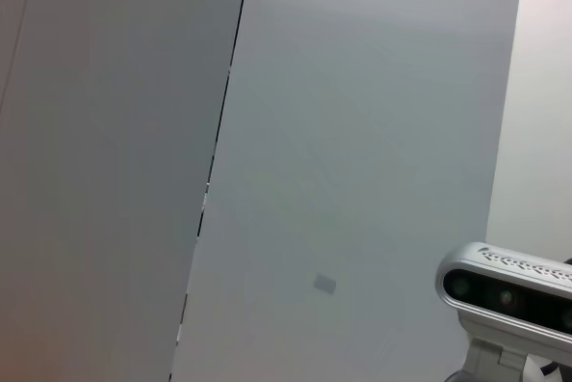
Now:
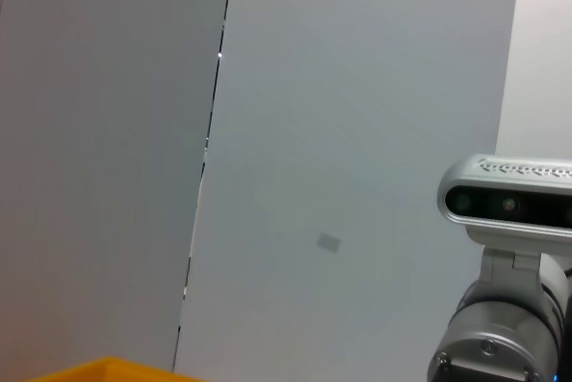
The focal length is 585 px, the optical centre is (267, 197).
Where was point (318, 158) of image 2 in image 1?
[316, 201]
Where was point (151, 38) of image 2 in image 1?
[160, 79]
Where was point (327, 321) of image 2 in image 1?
[320, 364]
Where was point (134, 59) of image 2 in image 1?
[142, 98]
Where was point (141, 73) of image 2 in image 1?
[147, 112]
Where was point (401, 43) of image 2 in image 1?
[399, 94]
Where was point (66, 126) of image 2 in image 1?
[73, 158]
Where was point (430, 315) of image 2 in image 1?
[423, 362]
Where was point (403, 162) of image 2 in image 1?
[398, 208]
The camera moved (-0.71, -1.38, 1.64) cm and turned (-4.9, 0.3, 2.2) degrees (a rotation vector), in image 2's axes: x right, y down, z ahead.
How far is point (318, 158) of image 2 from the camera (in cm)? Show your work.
In image 1: (316, 201)
Lens distortion: small
Without the rotation = (316, 201) rotated by (4.9, -0.3, -2.2) degrees = (312, 149)
Shift in y = 149 - 158 = -9 px, too small to triangulate
Depth ≈ 81.8 cm
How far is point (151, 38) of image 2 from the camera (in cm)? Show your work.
In image 1: (160, 79)
Lens distortion: small
Without the rotation = (160, 79) rotated by (4.9, -0.3, -2.2) degrees = (149, 30)
Shift in y = 30 - 38 = -8 px, too small to triangulate
Depth ≈ 69.1 cm
